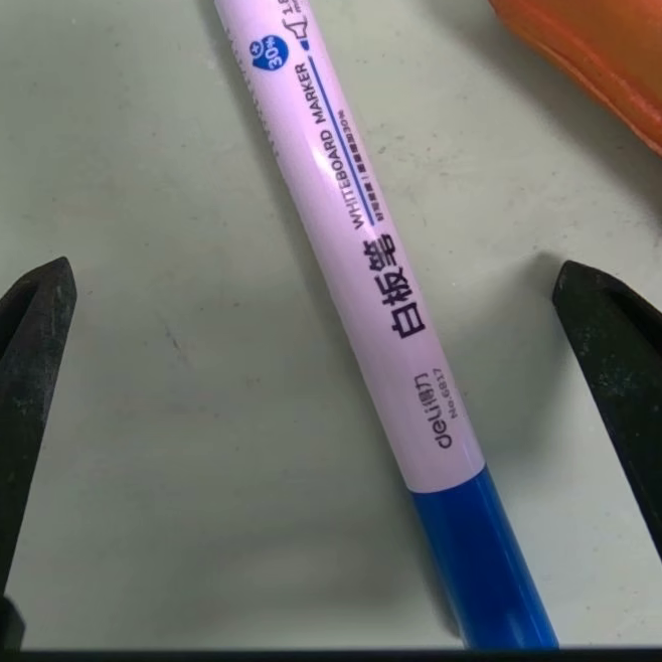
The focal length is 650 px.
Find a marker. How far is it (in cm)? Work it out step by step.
Location: (264, 6)
Edge pixels: (339, 314), (417, 283)
Apparent span = √((417 − 339)² + (314 − 283)²) = 84 px
Physical span ≈ 1.5 cm
Depth = focal length × physical span / apparent span = 650 × 1.5 / 84 = 11.6 cm
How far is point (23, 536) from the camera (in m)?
0.14
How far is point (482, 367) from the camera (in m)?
0.13
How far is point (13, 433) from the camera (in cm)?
9.2
